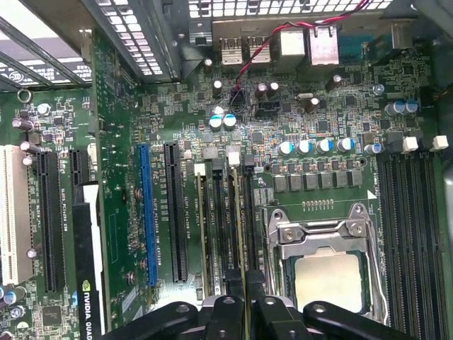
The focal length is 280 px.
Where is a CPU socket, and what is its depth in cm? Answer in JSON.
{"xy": [327, 265], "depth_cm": 18.3}
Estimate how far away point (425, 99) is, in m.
0.195
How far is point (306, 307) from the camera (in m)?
0.108
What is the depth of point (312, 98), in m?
0.182
